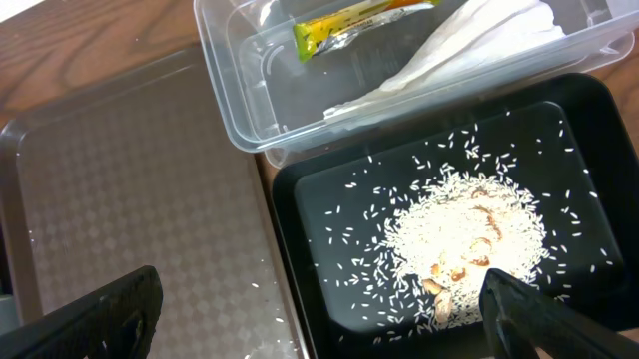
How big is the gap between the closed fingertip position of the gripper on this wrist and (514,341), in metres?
0.053

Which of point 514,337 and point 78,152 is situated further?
point 78,152

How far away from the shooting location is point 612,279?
0.261 m

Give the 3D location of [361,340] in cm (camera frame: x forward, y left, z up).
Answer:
(29.4, -4.1, -14.8)

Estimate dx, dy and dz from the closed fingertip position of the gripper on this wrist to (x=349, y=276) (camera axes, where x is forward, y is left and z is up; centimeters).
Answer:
(20.4, -3.1, -5.6)

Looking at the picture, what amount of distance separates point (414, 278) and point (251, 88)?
0.237 metres

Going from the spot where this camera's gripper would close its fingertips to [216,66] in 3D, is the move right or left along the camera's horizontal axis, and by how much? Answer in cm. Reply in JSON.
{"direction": "left", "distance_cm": 7.0}

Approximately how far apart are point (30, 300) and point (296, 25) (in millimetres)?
410

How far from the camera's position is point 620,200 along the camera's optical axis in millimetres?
254

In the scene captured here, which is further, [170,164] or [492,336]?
[170,164]

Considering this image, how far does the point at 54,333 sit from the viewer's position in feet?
0.205

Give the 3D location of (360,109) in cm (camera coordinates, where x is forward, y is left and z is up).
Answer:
(25.6, -3.5, 5.4)

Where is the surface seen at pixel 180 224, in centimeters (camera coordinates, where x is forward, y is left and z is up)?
(33.3, 14.0, -4.8)

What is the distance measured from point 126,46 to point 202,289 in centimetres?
27.8

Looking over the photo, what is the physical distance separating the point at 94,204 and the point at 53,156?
0.261 feet

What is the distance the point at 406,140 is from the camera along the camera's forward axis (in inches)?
11.63

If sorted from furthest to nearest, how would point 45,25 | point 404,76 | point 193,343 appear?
point 45,25
point 193,343
point 404,76

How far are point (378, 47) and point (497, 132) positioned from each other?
0.434ft

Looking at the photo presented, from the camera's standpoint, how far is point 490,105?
11.07 inches

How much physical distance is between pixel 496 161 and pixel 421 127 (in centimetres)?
7.1

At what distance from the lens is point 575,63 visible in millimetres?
275

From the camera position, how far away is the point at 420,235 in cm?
28.9

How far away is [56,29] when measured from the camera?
375 mm

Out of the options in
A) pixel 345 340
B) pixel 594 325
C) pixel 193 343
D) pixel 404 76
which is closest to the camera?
pixel 594 325

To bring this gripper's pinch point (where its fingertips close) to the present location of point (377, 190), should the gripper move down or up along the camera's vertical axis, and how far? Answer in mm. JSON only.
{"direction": "up", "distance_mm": 23}

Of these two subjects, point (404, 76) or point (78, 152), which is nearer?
point (404, 76)

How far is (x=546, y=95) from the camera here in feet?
0.890
